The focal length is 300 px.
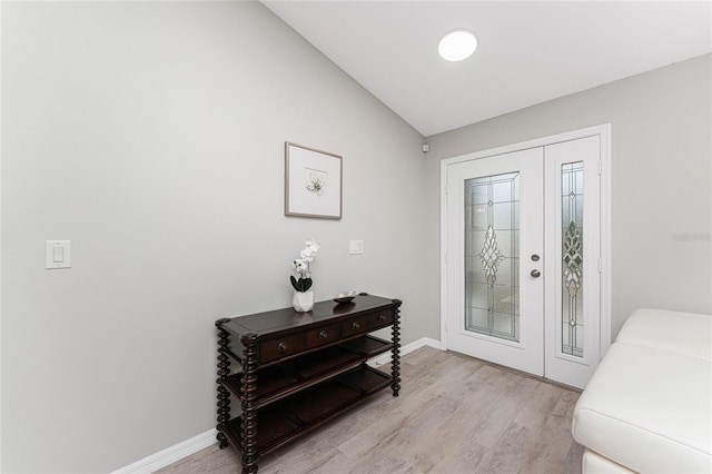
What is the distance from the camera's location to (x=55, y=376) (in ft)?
4.34

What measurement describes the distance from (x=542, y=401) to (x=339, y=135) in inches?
103

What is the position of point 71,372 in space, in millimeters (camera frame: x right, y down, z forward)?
(-1310, 623, 1361)

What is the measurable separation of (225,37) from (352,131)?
1.13 meters

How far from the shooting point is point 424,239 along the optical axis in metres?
3.39

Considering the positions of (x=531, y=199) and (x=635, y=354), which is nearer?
(x=635, y=354)

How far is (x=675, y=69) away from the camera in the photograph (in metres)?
2.00

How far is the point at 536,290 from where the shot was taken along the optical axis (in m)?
2.61

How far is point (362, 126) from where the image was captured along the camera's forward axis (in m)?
2.68

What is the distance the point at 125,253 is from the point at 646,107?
3.45 metres

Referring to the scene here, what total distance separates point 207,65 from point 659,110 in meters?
3.02

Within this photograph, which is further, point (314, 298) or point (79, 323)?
point (314, 298)

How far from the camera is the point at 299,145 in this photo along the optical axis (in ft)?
7.18

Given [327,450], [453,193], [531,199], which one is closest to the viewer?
[327,450]

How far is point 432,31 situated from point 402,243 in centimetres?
182

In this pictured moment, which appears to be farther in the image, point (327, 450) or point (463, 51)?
point (463, 51)

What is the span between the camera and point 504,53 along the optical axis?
6.95ft

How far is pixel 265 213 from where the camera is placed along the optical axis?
202 centimetres

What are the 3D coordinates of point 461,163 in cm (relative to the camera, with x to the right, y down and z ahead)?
(110, -77, 308)

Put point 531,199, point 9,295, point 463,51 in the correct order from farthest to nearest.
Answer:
point 531,199 → point 463,51 → point 9,295

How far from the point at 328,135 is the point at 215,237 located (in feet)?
3.97

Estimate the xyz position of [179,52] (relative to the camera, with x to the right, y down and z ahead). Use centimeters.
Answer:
(-100, -104, 167)

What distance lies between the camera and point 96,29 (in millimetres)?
1415
